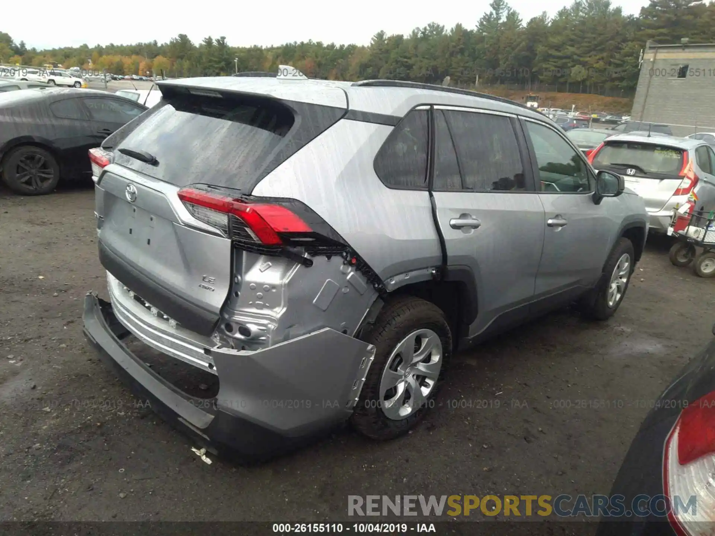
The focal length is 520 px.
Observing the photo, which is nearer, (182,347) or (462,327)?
(182,347)

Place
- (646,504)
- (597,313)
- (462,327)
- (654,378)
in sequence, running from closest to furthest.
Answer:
(646,504) → (462,327) → (654,378) → (597,313)

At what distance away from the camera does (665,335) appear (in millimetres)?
4652

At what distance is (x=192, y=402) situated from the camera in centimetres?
234

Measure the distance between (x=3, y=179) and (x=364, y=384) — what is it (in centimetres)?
785

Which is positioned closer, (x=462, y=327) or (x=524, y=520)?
(x=524, y=520)

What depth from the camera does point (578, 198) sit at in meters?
3.84

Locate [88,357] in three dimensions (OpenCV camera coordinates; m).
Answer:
(-1.80, 0.60, 3.46)

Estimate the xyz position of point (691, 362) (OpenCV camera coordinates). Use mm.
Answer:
(1254, 354, 1941)

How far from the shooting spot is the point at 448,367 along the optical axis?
10.4 feet

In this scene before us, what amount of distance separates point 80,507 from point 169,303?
96 cm

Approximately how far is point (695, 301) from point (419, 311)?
4.44m

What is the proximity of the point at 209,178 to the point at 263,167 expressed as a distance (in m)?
0.28

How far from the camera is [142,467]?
99.6 inches

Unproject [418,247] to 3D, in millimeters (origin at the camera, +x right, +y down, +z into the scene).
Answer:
(306, -104, 2615)

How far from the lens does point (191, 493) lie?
240 cm

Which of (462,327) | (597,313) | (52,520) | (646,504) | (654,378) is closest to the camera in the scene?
(646,504)

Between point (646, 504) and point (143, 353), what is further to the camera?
point (143, 353)

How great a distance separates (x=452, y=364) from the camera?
12.5ft

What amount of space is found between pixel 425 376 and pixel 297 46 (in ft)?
153

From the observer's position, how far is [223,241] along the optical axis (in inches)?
82.4

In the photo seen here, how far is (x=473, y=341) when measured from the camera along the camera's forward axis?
3299 mm

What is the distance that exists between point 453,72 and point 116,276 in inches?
2656
